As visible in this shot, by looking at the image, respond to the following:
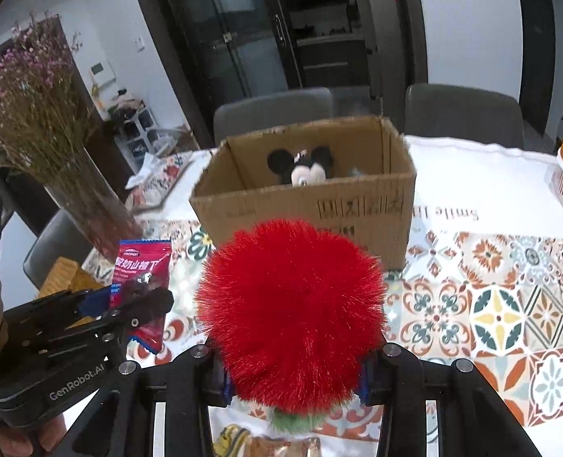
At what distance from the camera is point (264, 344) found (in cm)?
7.7

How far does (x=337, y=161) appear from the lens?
0.355 metres

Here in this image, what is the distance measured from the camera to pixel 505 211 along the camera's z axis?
0.307m

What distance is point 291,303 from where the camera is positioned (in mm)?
80

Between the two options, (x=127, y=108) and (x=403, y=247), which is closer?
(x=403, y=247)

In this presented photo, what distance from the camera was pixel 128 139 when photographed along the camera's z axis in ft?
5.283

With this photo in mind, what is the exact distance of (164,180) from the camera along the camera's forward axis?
1.959 ft

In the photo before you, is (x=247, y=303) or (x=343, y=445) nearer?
(x=247, y=303)

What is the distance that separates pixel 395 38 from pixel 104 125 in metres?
2.097

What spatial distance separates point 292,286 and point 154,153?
1.961 meters

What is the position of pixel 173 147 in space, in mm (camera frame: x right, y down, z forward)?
(-765, -573, 1600)

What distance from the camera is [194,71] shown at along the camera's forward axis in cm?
144.4

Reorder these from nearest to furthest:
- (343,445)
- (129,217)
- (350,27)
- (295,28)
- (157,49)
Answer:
(343,445) < (129,217) < (157,49) < (350,27) < (295,28)

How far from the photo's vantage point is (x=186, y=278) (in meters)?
0.396

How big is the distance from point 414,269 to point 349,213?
14.4 centimetres

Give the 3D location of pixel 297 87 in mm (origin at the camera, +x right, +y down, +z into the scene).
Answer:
(89, -865, 1360)

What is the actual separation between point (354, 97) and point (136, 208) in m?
2.952
